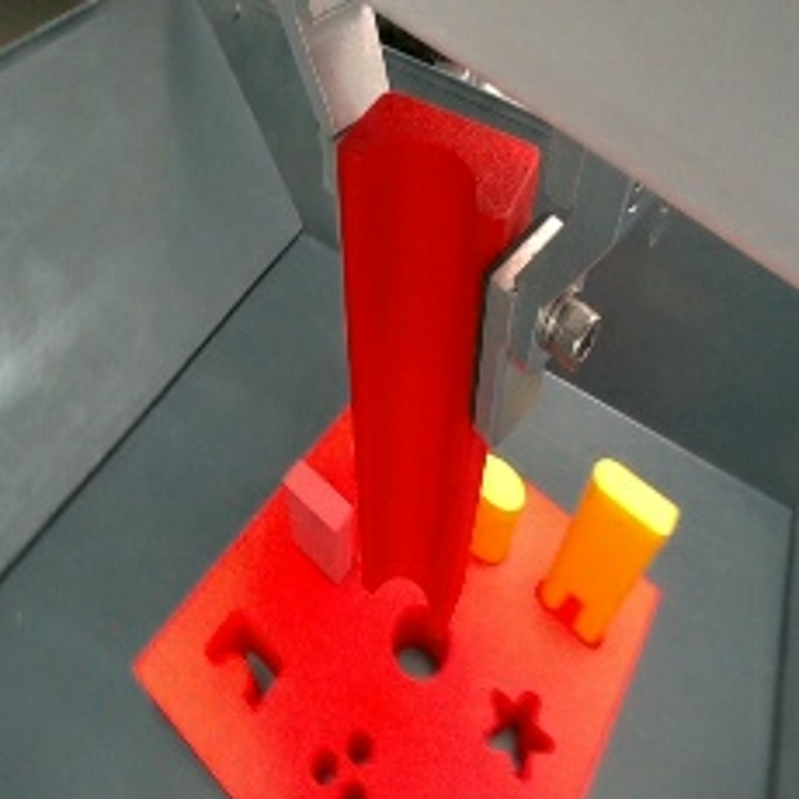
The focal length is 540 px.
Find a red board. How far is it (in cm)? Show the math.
Pixel: (352, 765)
Edge pixels: (147, 687), (623, 687)
Span in the image = 623 - 147 = 476 px
Actual span ≈ 27.3 cm
Depth = focal length × actual span / span in the image = 540 × 27.3 / 476 = 31.0 cm
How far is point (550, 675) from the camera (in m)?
0.320
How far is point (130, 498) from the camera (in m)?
0.408
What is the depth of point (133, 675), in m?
0.350
